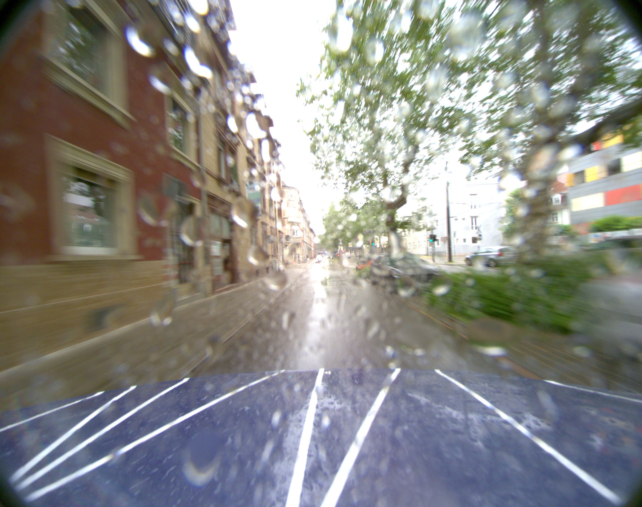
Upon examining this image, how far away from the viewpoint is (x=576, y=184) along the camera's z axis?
24679 millimetres

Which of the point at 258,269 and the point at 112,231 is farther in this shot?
the point at 258,269

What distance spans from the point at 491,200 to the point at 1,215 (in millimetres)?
54189

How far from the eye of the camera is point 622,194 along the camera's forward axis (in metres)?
20.5

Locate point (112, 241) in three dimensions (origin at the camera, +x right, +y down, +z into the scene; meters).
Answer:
(-4.51, -0.30, 4.85)

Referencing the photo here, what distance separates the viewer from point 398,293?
7.47 m

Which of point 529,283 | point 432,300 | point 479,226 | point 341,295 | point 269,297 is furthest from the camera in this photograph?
point 479,226

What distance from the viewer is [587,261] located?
9.60 metres

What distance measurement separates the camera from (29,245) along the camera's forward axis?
134 inches

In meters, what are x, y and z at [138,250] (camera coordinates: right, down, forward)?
(-4.37, -0.13, 5.36)

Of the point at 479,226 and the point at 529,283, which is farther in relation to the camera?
the point at 479,226

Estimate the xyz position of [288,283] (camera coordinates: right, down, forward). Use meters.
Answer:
(-2.04, 1.65, 13.74)

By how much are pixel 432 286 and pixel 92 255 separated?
8.64 metres

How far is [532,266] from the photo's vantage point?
4694mm

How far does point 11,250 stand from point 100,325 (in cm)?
185

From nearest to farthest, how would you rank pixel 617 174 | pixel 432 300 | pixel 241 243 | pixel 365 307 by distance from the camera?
1. pixel 432 300
2. pixel 365 307
3. pixel 241 243
4. pixel 617 174

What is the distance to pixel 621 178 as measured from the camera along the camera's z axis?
21760mm

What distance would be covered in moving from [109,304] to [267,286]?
769cm

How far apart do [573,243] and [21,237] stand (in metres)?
34.4

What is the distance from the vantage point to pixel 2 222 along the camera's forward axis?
123 inches

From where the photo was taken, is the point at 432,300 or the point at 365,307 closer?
the point at 432,300

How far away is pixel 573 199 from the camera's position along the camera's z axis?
2461 centimetres

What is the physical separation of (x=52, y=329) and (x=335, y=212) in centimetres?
5131
